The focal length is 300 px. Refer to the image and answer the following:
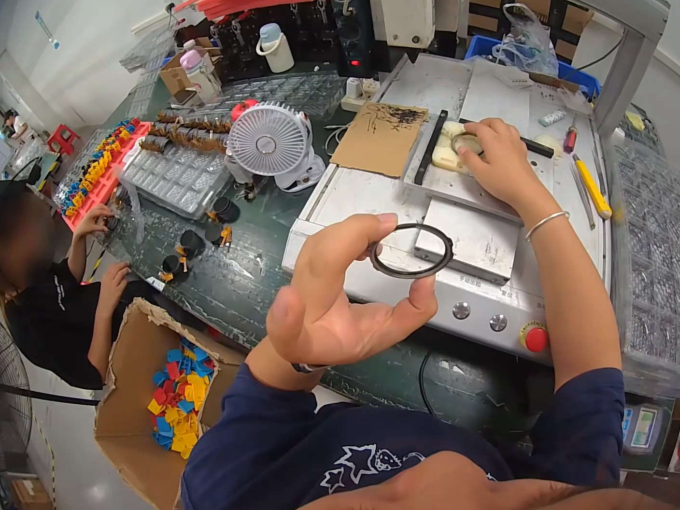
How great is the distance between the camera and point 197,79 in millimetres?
760

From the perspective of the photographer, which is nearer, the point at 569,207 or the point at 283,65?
the point at 569,207

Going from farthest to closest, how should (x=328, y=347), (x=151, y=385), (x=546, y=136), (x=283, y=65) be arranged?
(x=283, y=65) → (x=151, y=385) → (x=546, y=136) → (x=328, y=347)

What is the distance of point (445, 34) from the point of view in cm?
62.5

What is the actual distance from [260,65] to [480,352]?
3.508 ft

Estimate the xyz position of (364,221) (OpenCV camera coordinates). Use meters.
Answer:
(0.012, -0.016, 0.141)

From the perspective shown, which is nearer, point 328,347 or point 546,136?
point 328,347

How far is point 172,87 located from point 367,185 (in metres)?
1.062

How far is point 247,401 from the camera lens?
0.283 meters

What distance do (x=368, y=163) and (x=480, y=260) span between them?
218 mm

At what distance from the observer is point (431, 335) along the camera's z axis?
1.452ft

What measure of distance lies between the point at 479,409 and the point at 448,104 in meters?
0.532

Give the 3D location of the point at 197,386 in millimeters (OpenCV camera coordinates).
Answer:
(-348, 309, 603)

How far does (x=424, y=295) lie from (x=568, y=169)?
412 millimetres

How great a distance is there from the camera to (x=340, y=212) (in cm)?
40.4

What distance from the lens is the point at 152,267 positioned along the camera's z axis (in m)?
0.625

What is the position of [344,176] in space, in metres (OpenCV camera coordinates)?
(0.005, -0.116, 0.431)

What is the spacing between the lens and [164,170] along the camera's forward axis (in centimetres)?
71.2

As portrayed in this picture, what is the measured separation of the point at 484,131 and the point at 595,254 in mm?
239

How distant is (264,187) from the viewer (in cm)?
63.1

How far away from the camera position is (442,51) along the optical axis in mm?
666

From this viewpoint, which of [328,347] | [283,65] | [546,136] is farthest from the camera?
[283,65]

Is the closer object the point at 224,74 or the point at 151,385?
the point at 151,385
